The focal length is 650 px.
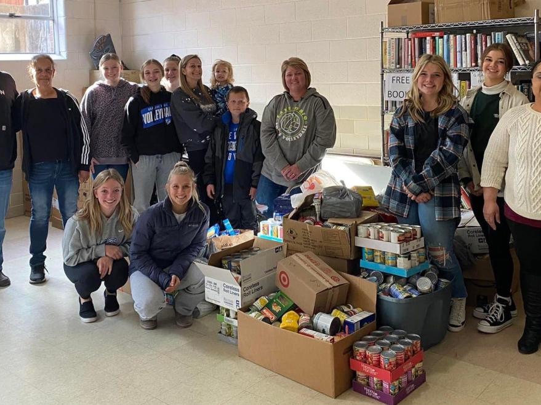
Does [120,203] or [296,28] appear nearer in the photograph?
[120,203]

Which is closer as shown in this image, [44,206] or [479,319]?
[479,319]

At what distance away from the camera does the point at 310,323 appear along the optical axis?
302 centimetres

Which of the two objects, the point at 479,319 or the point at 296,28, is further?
the point at 296,28

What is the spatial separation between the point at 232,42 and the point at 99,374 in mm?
3988

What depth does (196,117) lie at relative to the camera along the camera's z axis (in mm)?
4348

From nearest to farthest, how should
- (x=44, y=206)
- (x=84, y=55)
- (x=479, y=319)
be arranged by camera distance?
1. (x=479, y=319)
2. (x=44, y=206)
3. (x=84, y=55)

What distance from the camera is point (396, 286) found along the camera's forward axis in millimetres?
3130

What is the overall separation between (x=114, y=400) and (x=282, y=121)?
1.99 metres

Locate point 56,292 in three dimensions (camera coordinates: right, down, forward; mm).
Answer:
(-1384, 588, 4330)

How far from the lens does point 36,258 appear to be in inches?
181

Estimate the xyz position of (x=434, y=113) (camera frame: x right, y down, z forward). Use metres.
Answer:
(0.83, -0.45, 3.25)

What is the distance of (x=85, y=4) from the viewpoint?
7.15 meters

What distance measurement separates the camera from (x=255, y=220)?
15.0ft

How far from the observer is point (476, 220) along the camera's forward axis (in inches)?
160

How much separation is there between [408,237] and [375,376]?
755 millimetres

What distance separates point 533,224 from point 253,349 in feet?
4.70

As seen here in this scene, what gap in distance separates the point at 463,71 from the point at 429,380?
2448 millimetres

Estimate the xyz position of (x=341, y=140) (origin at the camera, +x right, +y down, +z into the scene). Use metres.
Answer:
(0.62, -0.54, 5.61)

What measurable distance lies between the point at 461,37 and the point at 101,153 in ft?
8.53

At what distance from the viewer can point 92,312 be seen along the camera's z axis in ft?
12.5

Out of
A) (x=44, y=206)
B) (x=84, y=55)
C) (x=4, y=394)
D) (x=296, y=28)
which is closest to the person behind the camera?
(x=4, y=394)

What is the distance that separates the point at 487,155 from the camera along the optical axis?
302 cm
